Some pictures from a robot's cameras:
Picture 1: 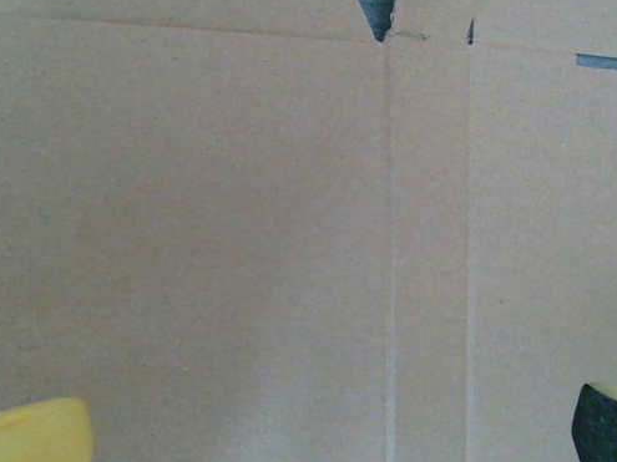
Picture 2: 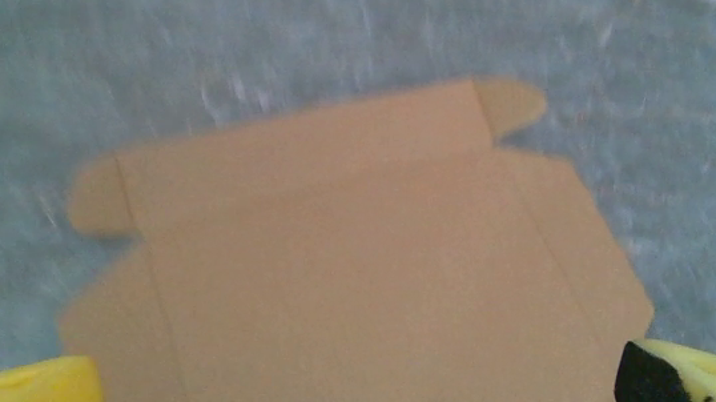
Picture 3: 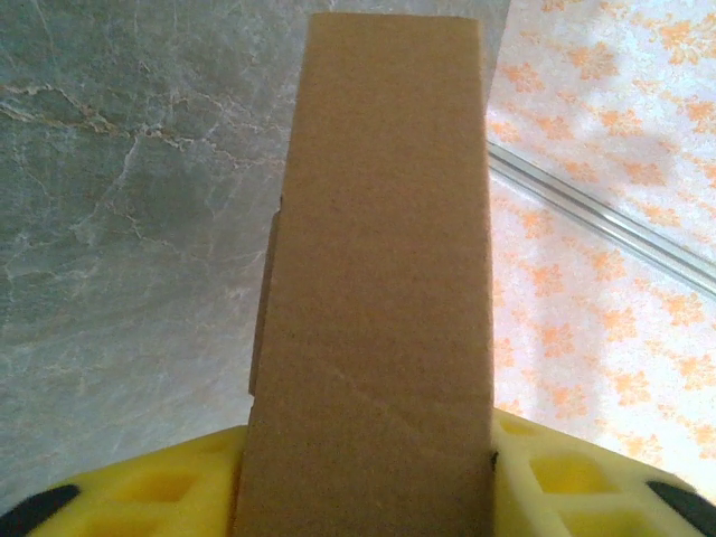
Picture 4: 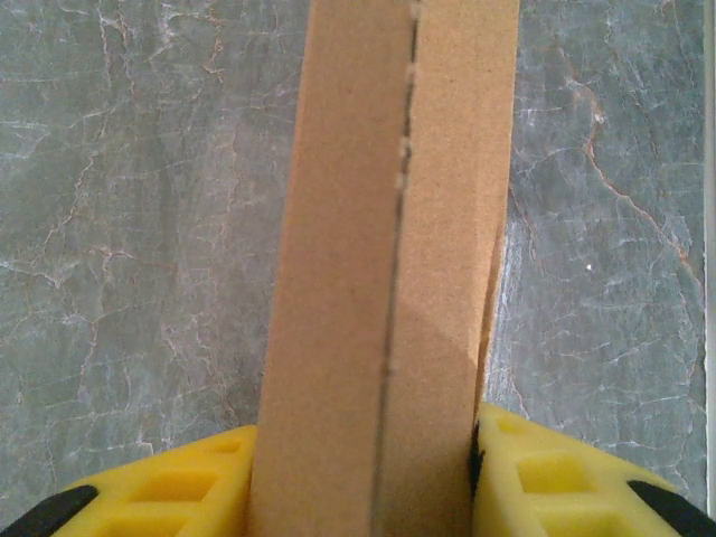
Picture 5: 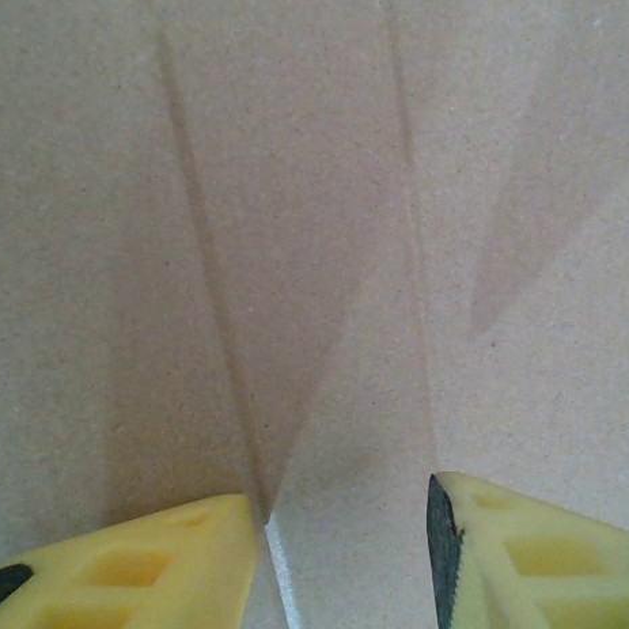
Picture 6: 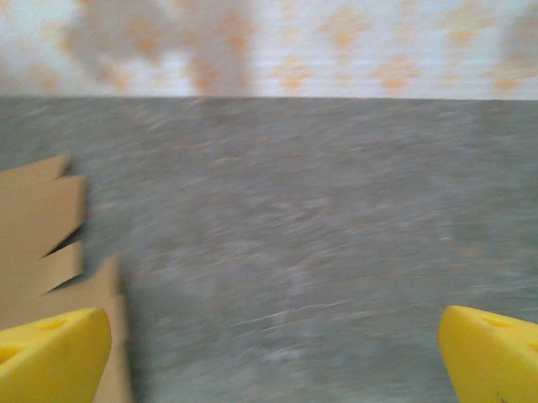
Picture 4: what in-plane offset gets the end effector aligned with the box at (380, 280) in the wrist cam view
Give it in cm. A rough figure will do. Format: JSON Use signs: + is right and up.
{"right_cm": 0, "up_cm": 4}
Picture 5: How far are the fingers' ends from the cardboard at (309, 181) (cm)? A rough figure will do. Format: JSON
{"estimate_cm": 6}
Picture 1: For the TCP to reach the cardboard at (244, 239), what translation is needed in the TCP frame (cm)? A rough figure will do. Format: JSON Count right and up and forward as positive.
{"right_cm": -3, "up_cm": 1, "forward_cm": 6}
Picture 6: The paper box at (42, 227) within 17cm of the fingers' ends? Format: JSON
{"estimate": false}
